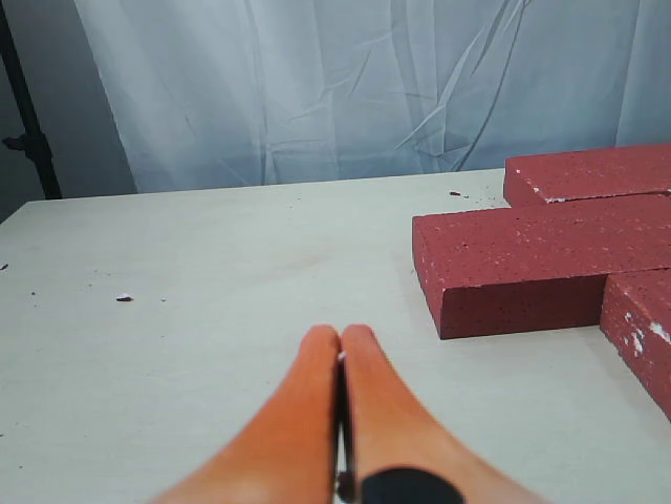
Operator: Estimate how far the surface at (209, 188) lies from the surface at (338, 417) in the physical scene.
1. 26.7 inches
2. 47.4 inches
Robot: 1
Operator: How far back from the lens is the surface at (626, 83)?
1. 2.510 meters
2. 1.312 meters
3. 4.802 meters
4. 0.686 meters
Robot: 4
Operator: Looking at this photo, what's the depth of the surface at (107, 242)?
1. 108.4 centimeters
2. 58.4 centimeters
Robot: 2
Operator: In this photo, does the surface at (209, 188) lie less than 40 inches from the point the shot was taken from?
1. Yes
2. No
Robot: 1
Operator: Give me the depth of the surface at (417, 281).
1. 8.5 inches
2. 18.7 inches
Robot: 2
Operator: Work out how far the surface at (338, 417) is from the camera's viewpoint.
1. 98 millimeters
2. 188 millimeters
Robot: 1
